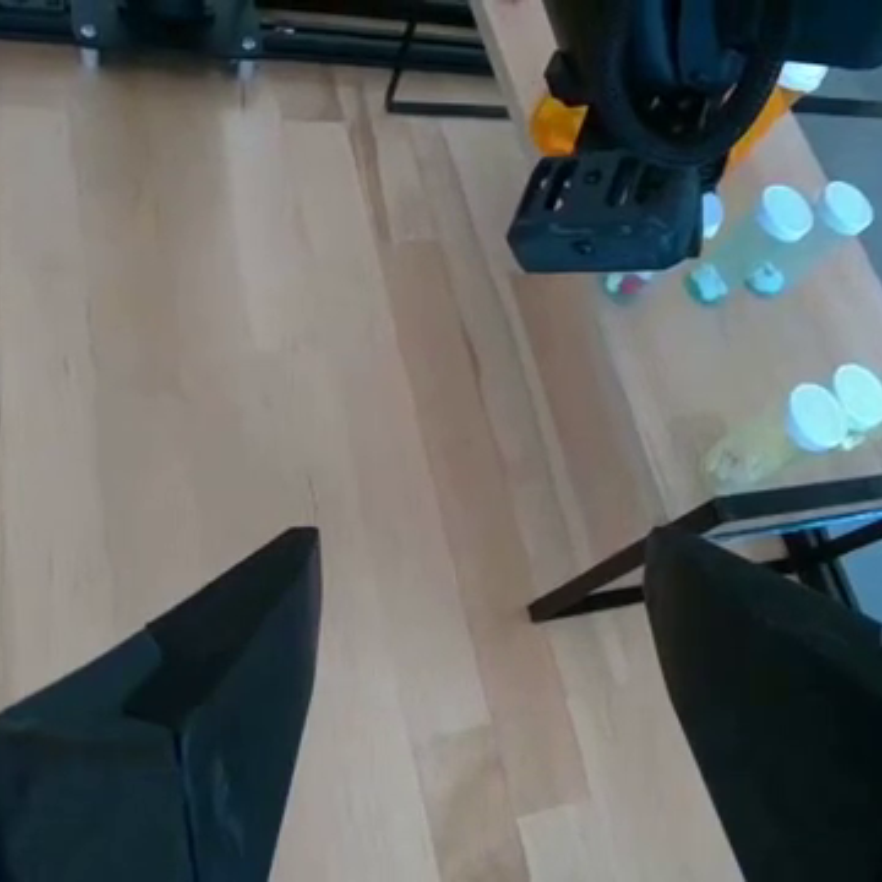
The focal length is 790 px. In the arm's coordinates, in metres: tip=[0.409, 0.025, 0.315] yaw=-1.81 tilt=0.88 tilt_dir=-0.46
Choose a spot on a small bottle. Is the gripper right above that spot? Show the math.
Small bottle: pixel (802, 429)
Spot straight below the gripper: (245, 780)
Gap right in the picture ≈ 0.182 m
Gap up in the picture ≈ 0.113 m
Picture right, in the arm's axes = (cos(yaw), sin(yaw)) = (cos(-1.81), sin(-1.81)) = (-0.237, -0.972)
Picture up, in the arm's axes = (-sin(yaw), cos(yaw)) = (0.972, -0.237)
Move = gap right * picture right + gap up * picture up = 0.182 * (-0.237, -0.972) + 0.113 * (0.972, -0.237) = (0.067, -0.204) m
Target = tip + move = (0.409, 0.025) + (0.067, -0.204) = (0.476, -0.179) m
Distance to move = sqrt(0.067^2 + (-0.204)^2) = 0.215 m
Lined up (within 0.02 m)? 0.215 >= 0.02, so no
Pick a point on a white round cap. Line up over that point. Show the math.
White round cap: pixel (785, 209)
Spot straight below the gripper: (245, 780)
Gap right in the picture ≈ 0.200 m
Gap up in the picture ≈ 0.227 m
Picture right, in the arm's axes = (cos(yaw), sin(yaw)) = (cos(-1.81), sin(-1.81)) = (-0.237, -0.972)
Picture up, in the arm's axes = (-sin(yaw), cos(yaw)) = (0.972, -0.237)
Move = gap right * picture right + gap up * picture up = 0.200 * (-0.237, -0.972) + 0.227 * (0.972, -0.237) = (0.173, -0.248) m
Target = tip + move = (0.409, 0.025) + (0.173, -0.248) = (0.582, -0.223) m
Distance to move = sqrt(0.173^2 + (-0.248)^2) = 0.302 m
Lined up before moving (within 0.02 m)? 0.302 >= 0.02, so no
